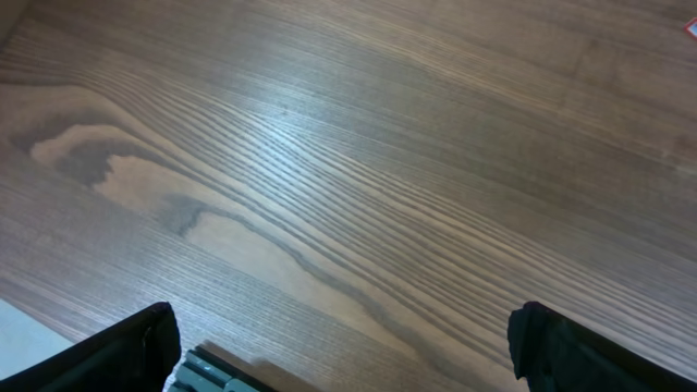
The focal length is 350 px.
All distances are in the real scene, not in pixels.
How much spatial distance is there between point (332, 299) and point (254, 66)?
0.27 m

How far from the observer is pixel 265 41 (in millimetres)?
404

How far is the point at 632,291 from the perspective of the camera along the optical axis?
0.32 meters

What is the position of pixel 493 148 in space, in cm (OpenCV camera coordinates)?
(14.6, -4.9, 35.6)

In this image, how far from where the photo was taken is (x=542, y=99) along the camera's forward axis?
36.0 centimetres

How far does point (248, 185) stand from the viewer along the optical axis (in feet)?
1.23

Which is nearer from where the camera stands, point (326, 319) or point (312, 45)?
point (326, 319)

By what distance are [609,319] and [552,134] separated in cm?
18.0

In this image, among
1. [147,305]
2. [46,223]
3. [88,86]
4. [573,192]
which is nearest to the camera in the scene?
[573,192]

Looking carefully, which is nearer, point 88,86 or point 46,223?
point 46,223

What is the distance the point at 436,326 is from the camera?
33.1 centimetres

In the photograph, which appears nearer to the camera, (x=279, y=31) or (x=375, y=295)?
(x=375, y=295)

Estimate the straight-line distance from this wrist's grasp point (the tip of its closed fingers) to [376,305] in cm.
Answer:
25.6

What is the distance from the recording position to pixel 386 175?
36.2cm

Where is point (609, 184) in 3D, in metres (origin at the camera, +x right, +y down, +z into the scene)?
(0.251, -0.012, 0.338)

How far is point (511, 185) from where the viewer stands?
1.139 ft

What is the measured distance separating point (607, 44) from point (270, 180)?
1.242 feet

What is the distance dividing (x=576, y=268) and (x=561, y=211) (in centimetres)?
5.4

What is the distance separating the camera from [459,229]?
0.34 meters

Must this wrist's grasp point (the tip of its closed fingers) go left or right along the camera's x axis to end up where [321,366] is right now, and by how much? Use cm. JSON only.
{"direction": "left", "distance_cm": 2.5}

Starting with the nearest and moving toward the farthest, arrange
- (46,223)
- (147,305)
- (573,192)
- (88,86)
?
(573,192) → (147,305) → (46,223) → (88,86)

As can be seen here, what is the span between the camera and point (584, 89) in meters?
0.36

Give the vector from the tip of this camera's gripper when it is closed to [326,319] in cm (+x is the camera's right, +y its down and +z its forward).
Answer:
(-2.1, 8.5, 24.6)

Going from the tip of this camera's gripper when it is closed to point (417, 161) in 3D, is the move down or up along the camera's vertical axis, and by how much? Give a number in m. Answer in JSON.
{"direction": "up", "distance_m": 0.069}

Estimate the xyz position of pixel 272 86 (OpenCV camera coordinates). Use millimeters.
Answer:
(-85, -123, 393)

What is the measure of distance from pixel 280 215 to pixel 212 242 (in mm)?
76

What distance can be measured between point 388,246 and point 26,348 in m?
0.39
